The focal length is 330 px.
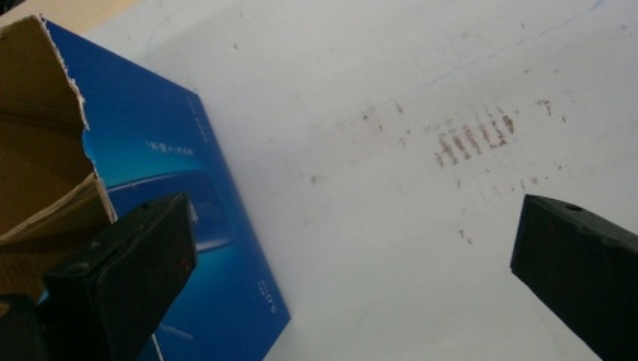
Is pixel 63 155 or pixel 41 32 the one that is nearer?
pixel 41 32

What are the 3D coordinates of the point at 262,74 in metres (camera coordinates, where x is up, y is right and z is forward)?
(0.105, -0.055, 0.323)

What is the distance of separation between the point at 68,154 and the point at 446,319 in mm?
361

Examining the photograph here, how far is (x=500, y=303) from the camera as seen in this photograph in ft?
0.943

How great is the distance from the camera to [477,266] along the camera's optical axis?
0.953 ft

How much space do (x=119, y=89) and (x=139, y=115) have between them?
0.020 metres

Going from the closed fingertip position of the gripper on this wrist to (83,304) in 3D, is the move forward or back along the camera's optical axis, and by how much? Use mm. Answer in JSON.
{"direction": "back", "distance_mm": 58}

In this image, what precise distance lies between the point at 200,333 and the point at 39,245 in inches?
5.22

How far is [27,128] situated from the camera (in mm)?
247

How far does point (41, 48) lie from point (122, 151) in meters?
0.081

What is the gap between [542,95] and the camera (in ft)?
0.912

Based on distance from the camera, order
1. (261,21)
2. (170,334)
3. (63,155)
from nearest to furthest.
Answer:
(170,334) < (63,155) < (261,21)

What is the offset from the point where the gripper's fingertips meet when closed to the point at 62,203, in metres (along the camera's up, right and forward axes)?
(-0.006, -0.150, 0.064)

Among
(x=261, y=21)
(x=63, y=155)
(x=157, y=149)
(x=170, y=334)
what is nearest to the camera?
(x=170, y=334)

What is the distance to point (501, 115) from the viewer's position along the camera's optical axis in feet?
0.932

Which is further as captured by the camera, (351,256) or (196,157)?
(351,256)

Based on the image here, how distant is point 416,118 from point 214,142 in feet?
0.642

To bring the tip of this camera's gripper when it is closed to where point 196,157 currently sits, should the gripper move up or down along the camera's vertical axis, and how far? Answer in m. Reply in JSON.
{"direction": "up", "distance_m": 0.026}

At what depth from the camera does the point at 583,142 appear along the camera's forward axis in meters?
0.273

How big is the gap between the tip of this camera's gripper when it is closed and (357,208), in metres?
0.199

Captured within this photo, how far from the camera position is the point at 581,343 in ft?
0.912

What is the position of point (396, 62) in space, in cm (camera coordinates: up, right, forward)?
(10.9, 7.3, 30.0)

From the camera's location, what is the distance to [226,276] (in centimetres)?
24.6

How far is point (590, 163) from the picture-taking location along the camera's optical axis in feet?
0.894

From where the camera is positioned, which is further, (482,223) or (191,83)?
(191,83)

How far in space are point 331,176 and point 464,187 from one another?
0.394 ft

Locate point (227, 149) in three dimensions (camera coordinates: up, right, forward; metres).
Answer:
(0.031, -0.091, 0.331)
